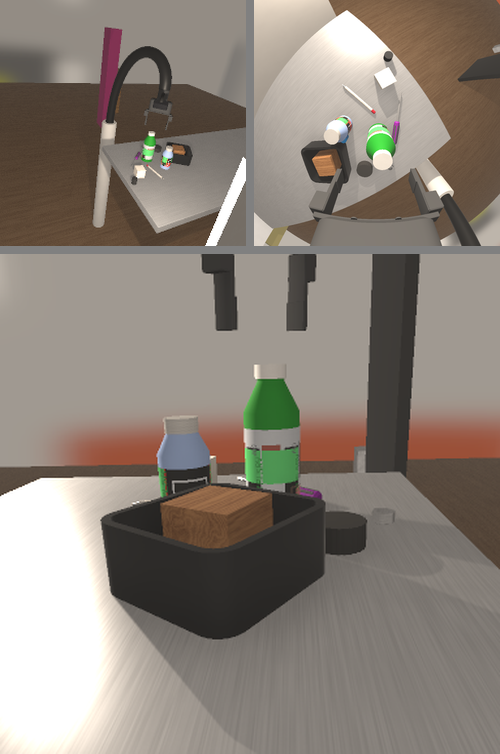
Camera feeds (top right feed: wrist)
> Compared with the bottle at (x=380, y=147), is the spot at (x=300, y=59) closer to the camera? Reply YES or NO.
NO
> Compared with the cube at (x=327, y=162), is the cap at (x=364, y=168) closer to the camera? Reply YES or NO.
NO
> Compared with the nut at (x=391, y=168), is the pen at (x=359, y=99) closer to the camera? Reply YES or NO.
YES
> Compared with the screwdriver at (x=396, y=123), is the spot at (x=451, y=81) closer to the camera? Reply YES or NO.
NO
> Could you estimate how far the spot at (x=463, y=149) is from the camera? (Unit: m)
1.305 m
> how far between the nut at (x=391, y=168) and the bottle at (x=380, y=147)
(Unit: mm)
177 mm
